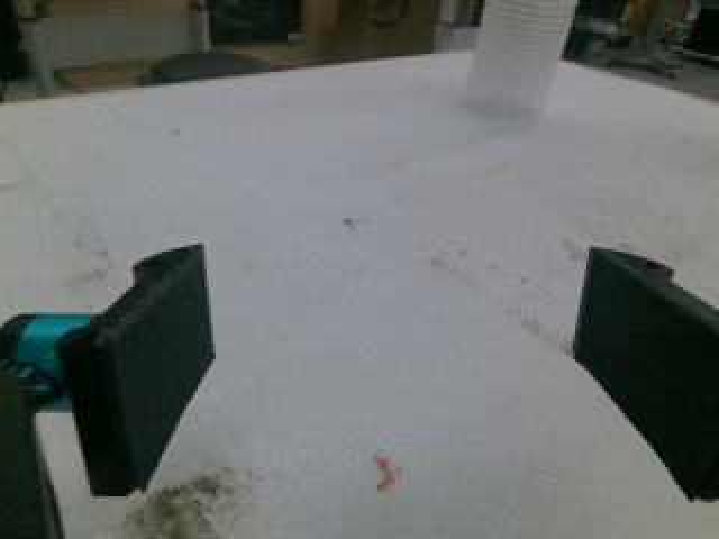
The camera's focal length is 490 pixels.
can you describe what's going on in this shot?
two black gripper fingers are open over a white surface with dirt smudges and a small orange scrap on it. a stack of clear plastic cups stands near the far edge. behind it there's a cluttered room with a cardboard box and some equipment.

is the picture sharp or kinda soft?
a bit soft and grainy

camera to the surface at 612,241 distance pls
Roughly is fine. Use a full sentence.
The camera sees the surface at 612,241 at a depth of 26 cm.

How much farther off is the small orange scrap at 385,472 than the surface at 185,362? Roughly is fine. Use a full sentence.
The additional distance from the camera to the small orange scrap at 385,472, beyond the surface at 185,362, is 5 cm.

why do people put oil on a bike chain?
it cuts down friction and wear and helps keep the chain from rusting.

